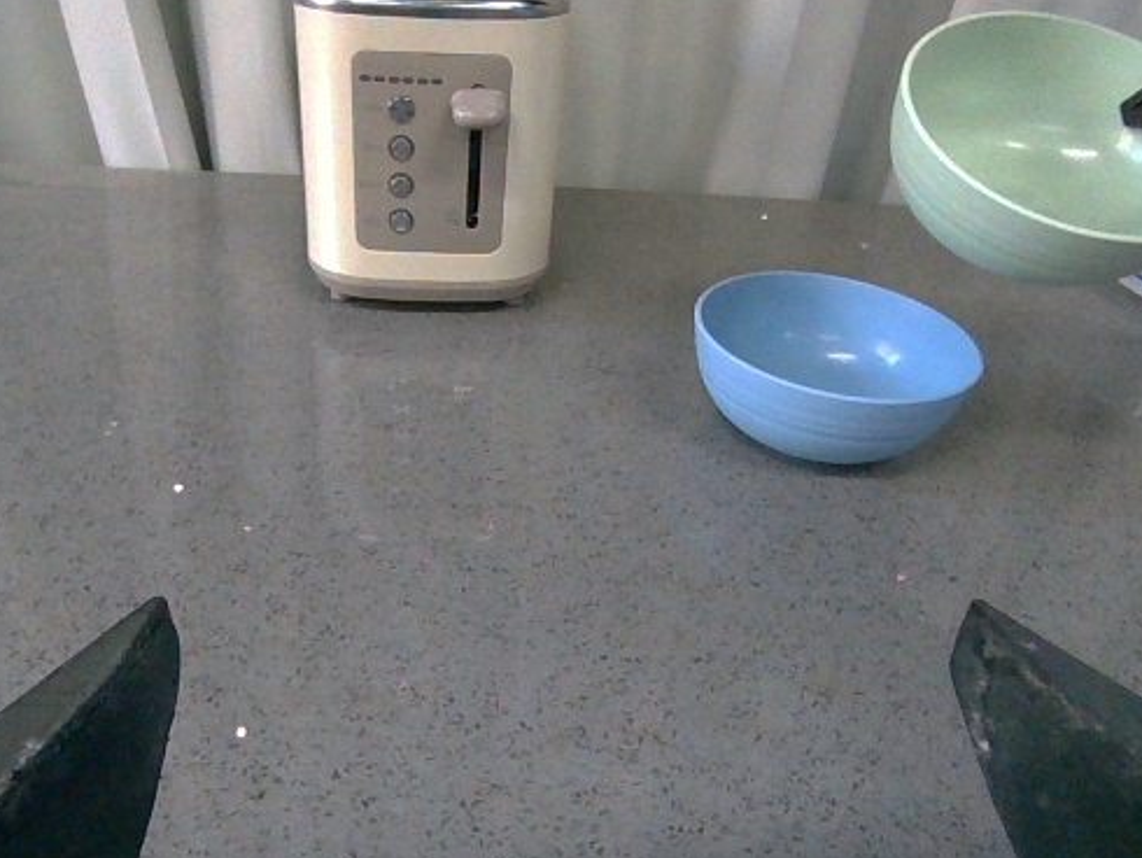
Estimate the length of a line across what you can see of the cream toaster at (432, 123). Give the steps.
True span: about 14.3 cm
Opposite edges: (301, 117), (557, 129)
Span in pixels = sqrt((557 - 301)^2 + (129 - 117)^2) = 256 px
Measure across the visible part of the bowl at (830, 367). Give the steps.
True span: about 11.8 cm
Opposite edges: (698, 345), (966, 394)
Span in pixels = sqrt((966 - 698)^2 + (394 - 345)^2) = 272 px
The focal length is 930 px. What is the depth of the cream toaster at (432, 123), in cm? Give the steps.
Depth = focal length * true span / span in pixels = 930 * 14.3 / 256 = 51.9 cm
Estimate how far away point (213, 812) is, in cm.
28.1
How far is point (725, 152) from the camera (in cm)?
76.7
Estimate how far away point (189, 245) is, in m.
0.66
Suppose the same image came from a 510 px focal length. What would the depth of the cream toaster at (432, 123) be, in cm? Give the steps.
Depth = focal length * true span / span in pixels = 510 * 14.3 / 256 = 28.5 cm
